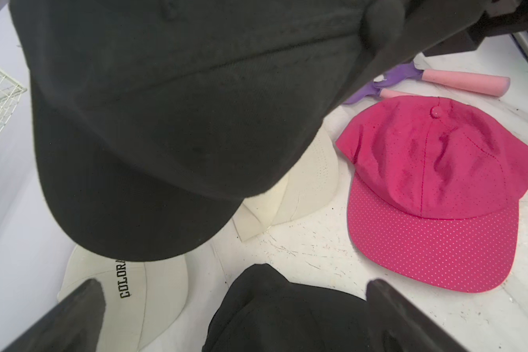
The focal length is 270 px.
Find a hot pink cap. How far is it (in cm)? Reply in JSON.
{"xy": [445, 171], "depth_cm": 32.3}
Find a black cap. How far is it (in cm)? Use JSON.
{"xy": [195, 53], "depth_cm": 6.8}
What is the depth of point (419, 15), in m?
0.097
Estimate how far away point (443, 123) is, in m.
0.367
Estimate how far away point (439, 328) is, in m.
0.072
